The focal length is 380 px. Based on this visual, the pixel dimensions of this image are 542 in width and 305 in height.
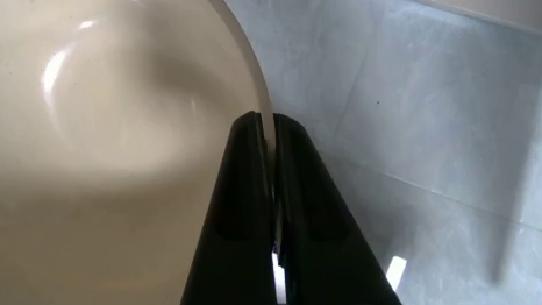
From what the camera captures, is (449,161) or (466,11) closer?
(466,11)

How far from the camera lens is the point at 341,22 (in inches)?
24.52

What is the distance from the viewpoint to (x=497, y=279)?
649 mm

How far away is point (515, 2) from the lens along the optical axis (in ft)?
1.542

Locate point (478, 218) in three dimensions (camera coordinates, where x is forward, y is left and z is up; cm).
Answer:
(63.8, -32.6, -10.3)

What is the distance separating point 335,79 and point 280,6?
6.01 inches

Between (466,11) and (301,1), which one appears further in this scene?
(301,1)

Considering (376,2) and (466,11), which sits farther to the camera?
(376,2)

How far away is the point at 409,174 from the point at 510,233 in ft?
0.572

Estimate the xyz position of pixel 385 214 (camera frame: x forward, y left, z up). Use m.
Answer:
(0.658, -0.187, -0.102)

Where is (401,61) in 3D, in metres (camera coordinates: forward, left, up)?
(0.620, -0.205, 0.146)

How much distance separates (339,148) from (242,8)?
28.9cm

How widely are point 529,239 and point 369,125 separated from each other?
11.80 inches

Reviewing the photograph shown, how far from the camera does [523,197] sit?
0.625 meters

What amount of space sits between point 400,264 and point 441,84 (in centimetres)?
30.2

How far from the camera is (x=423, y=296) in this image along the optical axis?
669 mm

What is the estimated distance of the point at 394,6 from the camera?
2.001ft

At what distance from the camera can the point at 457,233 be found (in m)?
0.646

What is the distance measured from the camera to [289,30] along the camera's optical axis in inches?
25.02

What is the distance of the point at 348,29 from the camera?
2.044 feet

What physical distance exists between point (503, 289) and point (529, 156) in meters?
0.216
